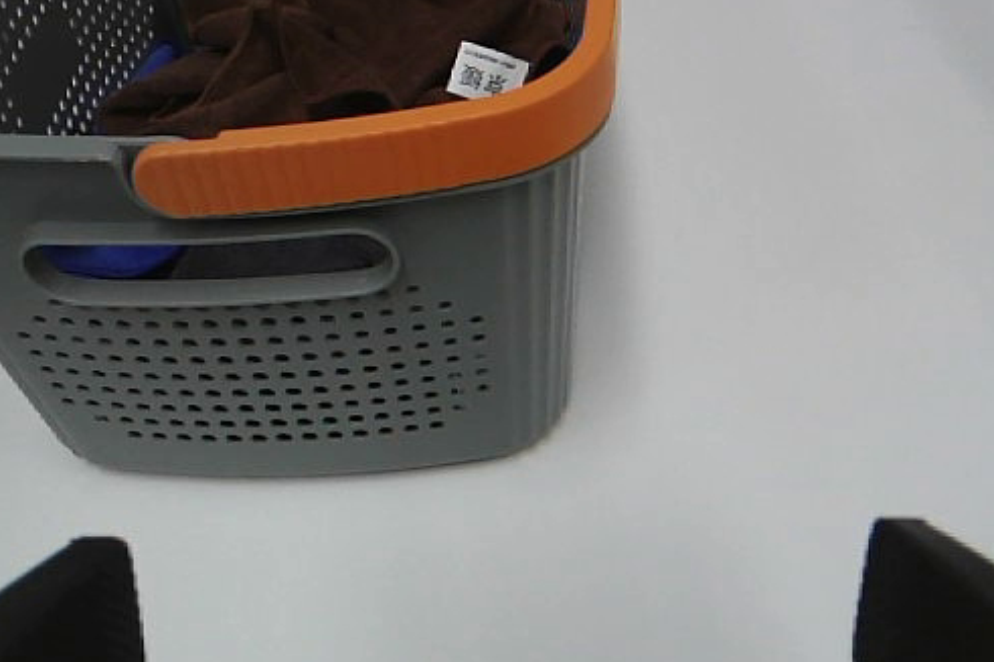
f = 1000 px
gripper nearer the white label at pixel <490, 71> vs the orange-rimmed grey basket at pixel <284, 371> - The orange-rimmed grey basket.
